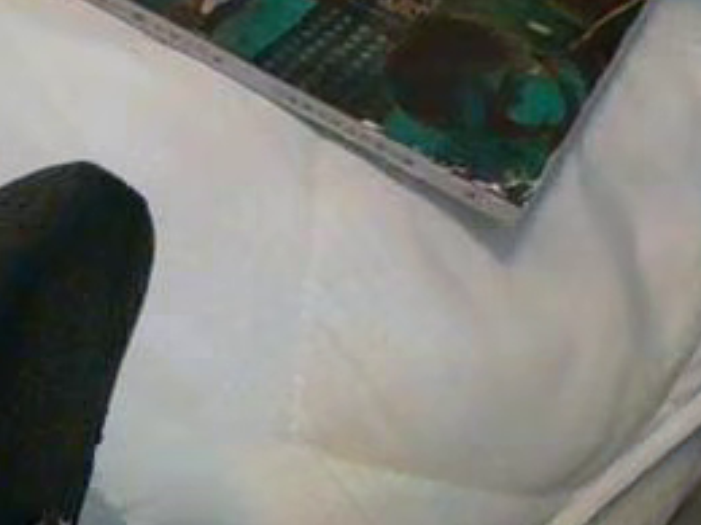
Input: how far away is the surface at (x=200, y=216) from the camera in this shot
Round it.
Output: It's about 25 cm away.
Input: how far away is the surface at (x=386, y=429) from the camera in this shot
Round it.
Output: It's about 25 cm away.
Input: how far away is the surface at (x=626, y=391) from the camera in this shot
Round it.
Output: It's about 28 cm away.
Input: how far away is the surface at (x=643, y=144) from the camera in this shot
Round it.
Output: It's about 27 cm away.
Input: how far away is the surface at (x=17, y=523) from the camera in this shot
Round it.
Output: It's about 8 cm away.
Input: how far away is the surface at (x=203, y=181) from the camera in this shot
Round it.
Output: It's about 26 cm away.
